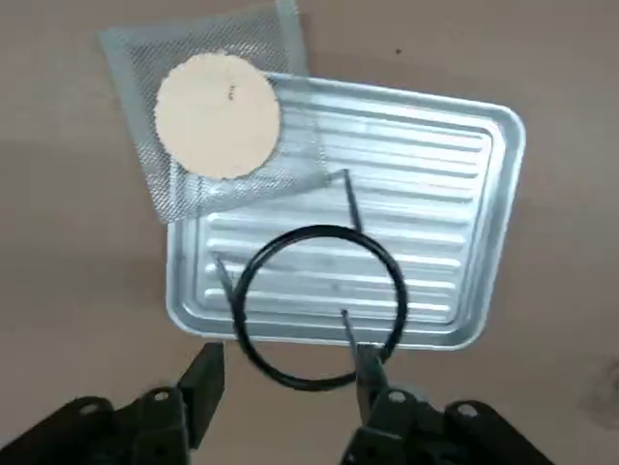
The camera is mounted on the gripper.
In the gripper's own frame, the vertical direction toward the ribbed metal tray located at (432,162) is up.
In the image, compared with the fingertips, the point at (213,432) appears lower.
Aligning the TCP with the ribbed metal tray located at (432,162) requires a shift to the right.
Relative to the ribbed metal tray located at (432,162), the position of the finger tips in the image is lower.
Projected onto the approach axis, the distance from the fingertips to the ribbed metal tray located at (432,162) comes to 14.9 centimetres.
